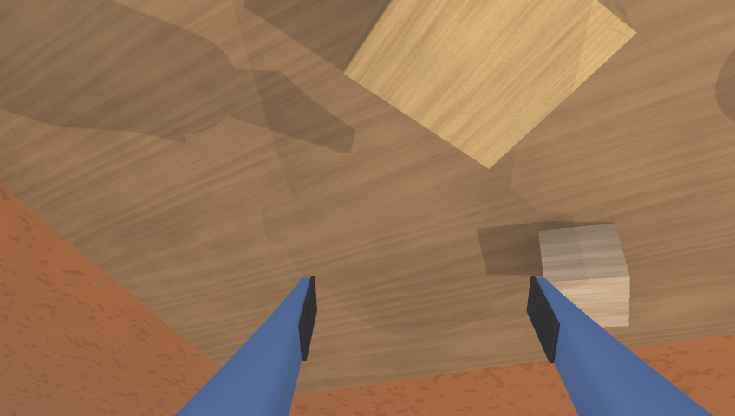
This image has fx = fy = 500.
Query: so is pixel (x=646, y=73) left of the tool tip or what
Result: no
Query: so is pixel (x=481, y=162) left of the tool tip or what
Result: no
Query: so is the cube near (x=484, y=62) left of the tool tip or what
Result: no
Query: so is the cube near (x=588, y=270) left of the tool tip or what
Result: no
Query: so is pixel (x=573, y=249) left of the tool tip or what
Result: no
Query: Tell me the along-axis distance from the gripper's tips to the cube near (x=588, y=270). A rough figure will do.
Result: 6 centimetres
